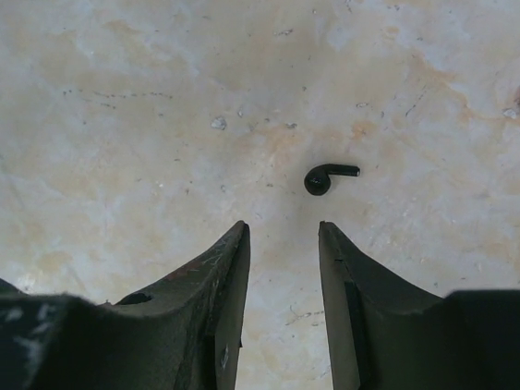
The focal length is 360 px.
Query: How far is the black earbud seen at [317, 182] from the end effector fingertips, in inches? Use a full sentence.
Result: The distance separating the black earbud seen at [317, 182] from the fingertips is 2.6 inches.
